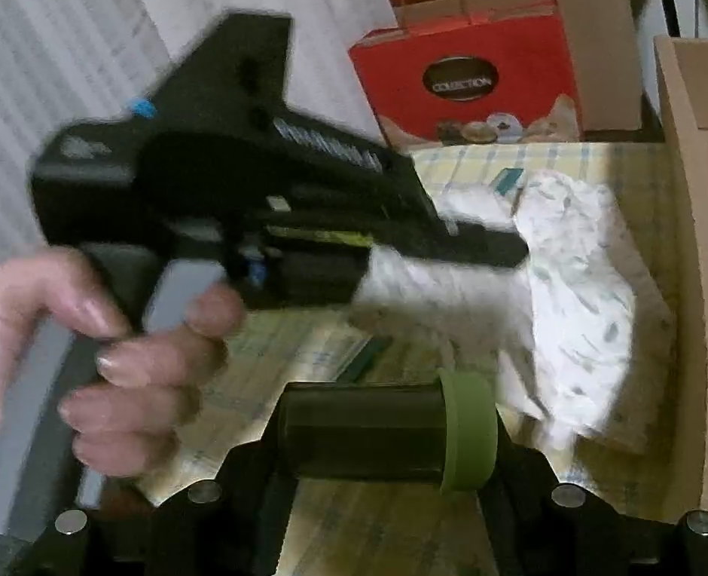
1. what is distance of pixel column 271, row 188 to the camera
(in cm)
13.8 cm.
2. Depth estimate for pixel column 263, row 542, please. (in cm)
About 7.5 cm from the camera.
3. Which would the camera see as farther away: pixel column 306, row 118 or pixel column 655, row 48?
Pixel column 655, row 48 is further.
